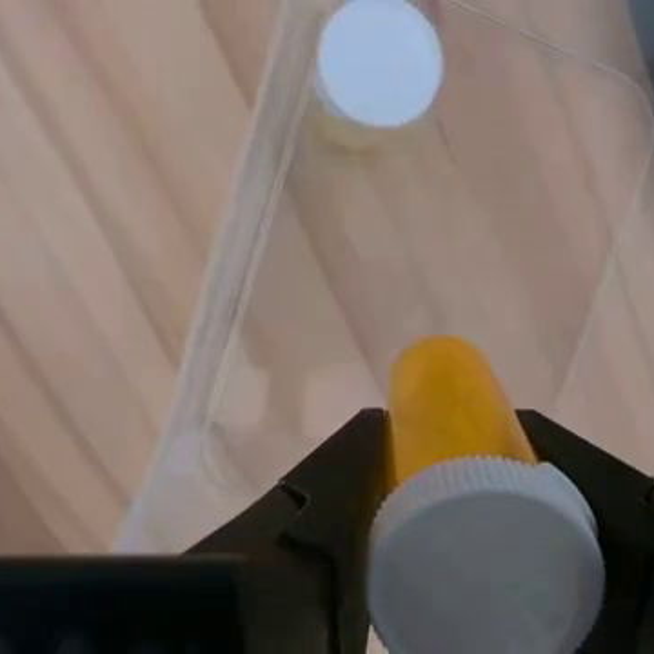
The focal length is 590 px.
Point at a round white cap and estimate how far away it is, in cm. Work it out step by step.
Position in the image: (380, 55)
Endpoints: (317, 64), (442, 64)
Apparent size = 442 - 317 = 125 px
True size: about 2.7 cm
Depth = focal length * true size / apparent size = 590 * 2.7 / 125 = 12.7 cm
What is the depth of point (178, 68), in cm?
17.8
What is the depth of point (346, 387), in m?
0.204
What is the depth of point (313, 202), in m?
0.192
